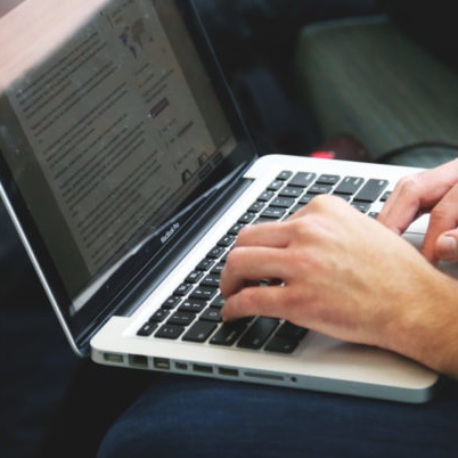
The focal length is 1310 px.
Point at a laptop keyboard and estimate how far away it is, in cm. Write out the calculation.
Position in the image: (204, 280)
Endpoints: (183, 340), (341, 178)
Size in pixels = sqrt((341 - 183)**2 + (340 - 178)**2) = 226 px
Actual size ~ 19.4 cm
Depth = focal length * actual size / size in pixels = 1310 * 19.4 / 226 = 112.5 cm
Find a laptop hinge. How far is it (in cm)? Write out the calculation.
Position in the image: (172, 252)
Endpoints: (79, 348), (245, 168)
Size in pixels = sqrt((245 - 79)**2 + (348 - 168)**2) = 245 px
Actual size ~ 22.6 cm
Depth = focal length * actual size / size in pixels = 1310 * 22.6 / 245 = 120.8 cm
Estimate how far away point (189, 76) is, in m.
1.282
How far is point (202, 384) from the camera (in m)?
1.061
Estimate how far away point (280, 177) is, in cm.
130.7
